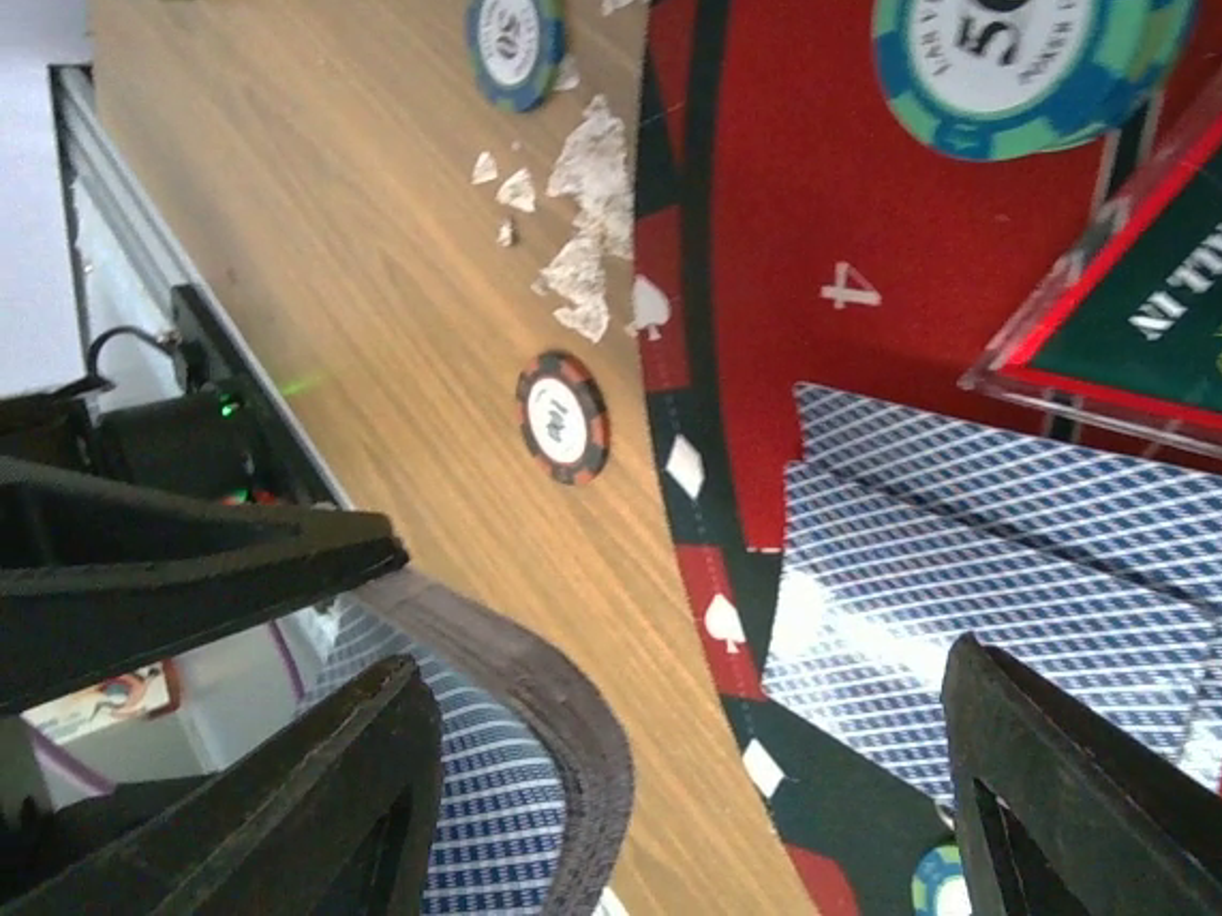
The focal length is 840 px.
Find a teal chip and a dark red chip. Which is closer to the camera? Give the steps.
Teal chip: at (516, 26), depth ≈ 21.7 cm
Dark red chip: at (561, 418), depth ≈ 24.5 cm
Depths: 21.7 < 24.5
Closer to the camera: teal chip
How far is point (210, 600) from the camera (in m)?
0.125
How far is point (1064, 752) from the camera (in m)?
0.068
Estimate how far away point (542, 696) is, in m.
0.117
